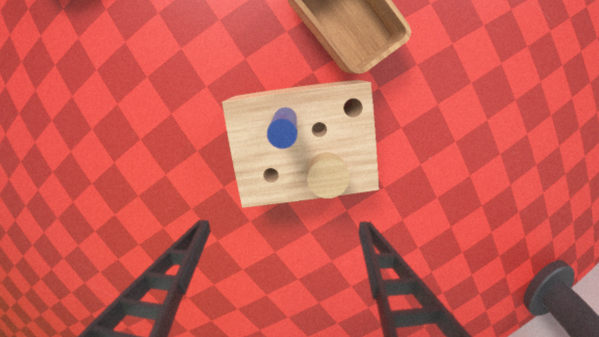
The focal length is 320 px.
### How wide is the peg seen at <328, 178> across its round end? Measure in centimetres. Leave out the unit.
2.9

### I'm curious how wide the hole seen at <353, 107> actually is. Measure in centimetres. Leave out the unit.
1.4

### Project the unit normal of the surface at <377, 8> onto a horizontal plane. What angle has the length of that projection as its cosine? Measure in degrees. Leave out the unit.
1

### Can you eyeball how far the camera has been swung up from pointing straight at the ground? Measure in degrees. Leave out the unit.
18

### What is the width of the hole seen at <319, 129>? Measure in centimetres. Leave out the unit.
1.1

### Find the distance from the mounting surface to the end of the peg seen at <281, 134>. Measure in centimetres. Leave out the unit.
5.3

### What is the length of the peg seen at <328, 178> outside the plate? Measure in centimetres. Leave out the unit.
1.6

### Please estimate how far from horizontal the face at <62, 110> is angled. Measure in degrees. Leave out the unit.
0

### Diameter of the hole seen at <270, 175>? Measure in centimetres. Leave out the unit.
1.1

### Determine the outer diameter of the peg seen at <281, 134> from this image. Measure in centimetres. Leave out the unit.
1.7

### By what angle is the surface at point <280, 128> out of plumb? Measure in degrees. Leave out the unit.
90

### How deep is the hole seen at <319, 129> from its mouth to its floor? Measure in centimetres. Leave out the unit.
1.7

